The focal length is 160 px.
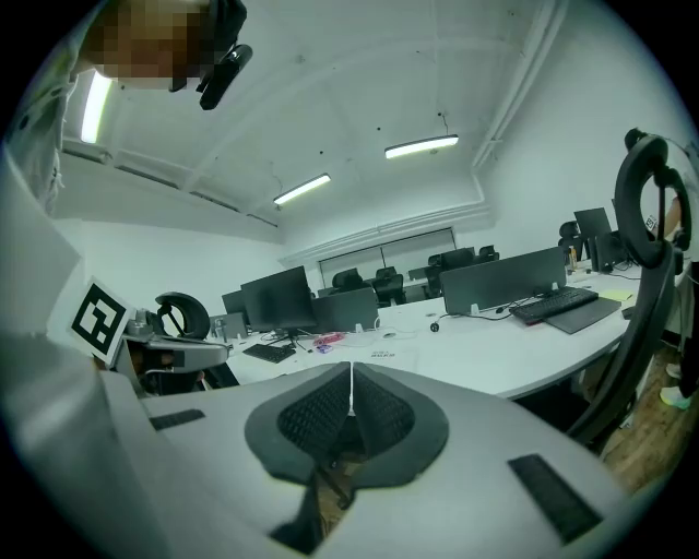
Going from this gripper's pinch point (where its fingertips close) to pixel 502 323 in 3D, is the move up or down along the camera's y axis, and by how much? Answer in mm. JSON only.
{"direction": "down", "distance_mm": 131}

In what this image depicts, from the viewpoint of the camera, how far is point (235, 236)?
3145mm

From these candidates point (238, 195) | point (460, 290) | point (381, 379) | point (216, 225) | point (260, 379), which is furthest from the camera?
point (238, 195)

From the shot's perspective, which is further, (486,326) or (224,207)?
(224,207)

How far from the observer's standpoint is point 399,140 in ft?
8.16

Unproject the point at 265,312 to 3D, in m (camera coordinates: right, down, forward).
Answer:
(-0.587, 0.224, 1.042)

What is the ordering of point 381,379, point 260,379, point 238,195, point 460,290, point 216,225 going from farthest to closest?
point 238,195 > point 216,225 > point 460,290 > point 260,379 > point 381,379

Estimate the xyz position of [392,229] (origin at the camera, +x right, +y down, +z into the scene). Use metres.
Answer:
(0.913, -1.129, 3.550)

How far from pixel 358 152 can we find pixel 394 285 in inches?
103.57

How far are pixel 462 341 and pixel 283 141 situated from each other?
10.987ft

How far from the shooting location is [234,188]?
279.8cm

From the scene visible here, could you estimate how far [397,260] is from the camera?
13.442ft

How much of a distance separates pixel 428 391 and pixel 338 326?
978mm

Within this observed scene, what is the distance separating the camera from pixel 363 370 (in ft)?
0.31

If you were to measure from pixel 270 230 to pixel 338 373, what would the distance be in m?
4.94

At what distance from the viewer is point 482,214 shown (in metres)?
2.96

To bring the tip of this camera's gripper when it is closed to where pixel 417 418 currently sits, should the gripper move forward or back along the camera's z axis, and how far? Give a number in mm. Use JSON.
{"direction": "back", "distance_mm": 59}

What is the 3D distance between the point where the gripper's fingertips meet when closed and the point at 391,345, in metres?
0.65

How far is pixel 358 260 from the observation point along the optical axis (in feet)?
14.36

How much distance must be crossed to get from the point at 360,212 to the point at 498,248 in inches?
131.95

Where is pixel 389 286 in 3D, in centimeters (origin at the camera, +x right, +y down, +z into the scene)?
(61.9, 10.8, 268.0)

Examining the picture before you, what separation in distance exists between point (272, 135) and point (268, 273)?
9.532ft

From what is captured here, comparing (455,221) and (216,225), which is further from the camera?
(455,221)

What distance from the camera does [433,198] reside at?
10.458 feet

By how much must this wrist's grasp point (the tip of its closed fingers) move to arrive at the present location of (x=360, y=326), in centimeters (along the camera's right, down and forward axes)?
(6.1, 22.4, 84.3)

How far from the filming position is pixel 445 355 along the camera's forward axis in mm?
487

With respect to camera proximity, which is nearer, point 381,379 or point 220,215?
point 381,379
